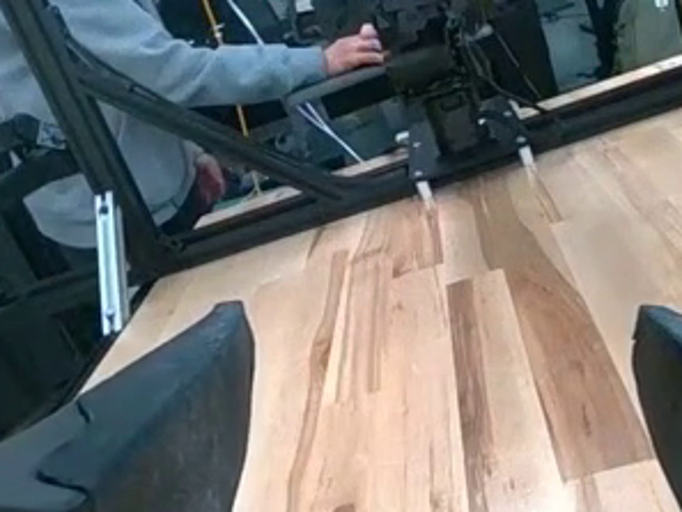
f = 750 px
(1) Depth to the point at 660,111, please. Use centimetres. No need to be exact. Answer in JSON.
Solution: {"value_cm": 71}
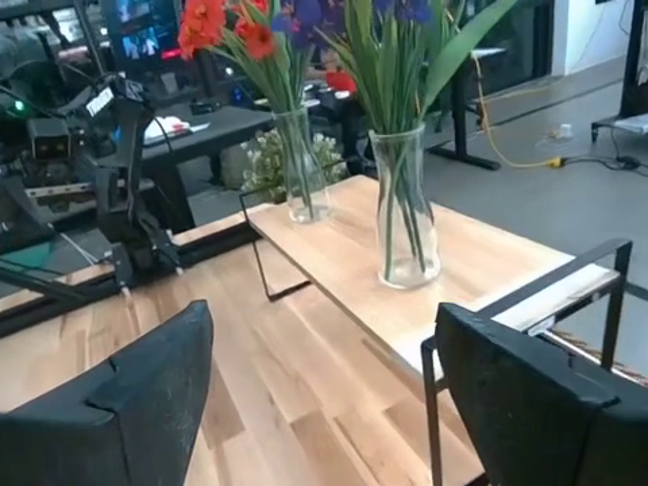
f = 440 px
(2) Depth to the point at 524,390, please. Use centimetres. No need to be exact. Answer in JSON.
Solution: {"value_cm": 7}
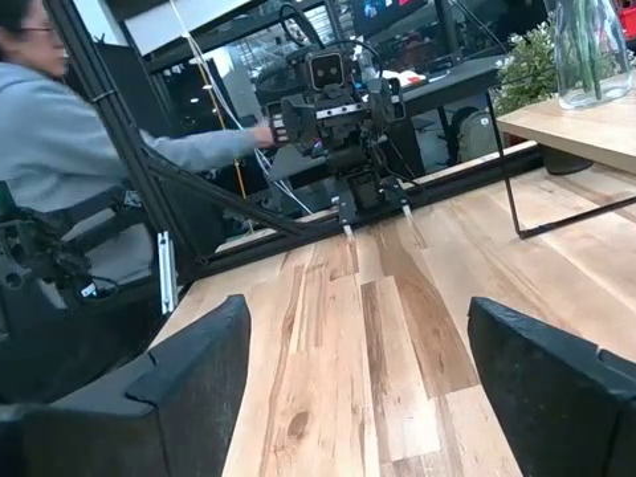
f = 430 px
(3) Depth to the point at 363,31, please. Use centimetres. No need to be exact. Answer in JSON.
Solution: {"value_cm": 150}
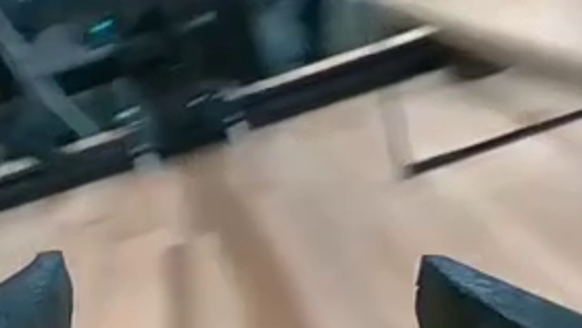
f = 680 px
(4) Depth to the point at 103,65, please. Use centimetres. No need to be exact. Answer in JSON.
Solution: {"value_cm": 116}
